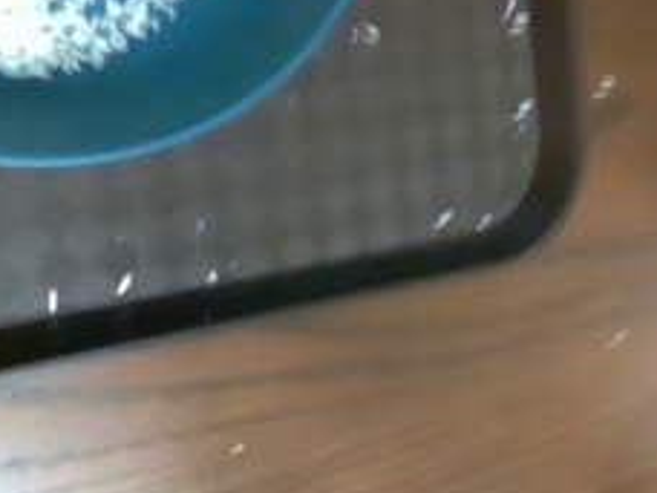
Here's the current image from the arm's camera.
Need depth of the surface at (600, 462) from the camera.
About 40.7 centimetres
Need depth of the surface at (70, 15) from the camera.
About 28.2 centimetres
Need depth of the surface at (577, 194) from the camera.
About 38.7 centimetres
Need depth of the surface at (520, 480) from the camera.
About 38.7 centimetres
